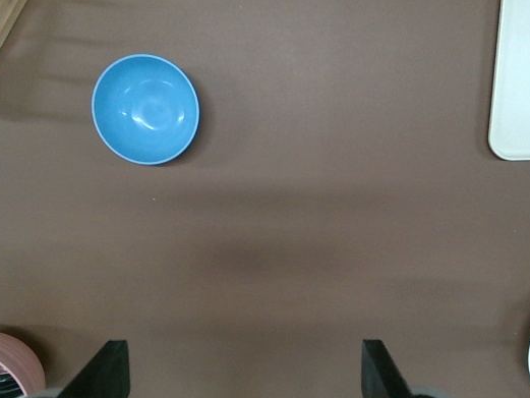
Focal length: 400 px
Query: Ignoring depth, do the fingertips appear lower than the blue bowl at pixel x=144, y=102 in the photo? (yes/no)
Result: Yes.
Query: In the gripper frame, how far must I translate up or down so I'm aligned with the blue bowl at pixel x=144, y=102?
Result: The TCP, moving up or down in the gripper's own frame to center on the blue bowl at pixel x=144, y=102, needs to go 0.160 m up.
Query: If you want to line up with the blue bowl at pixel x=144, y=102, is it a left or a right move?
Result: With the gripper as reference, the blue bowl sits to the left.
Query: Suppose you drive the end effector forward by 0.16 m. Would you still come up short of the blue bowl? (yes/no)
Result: yes
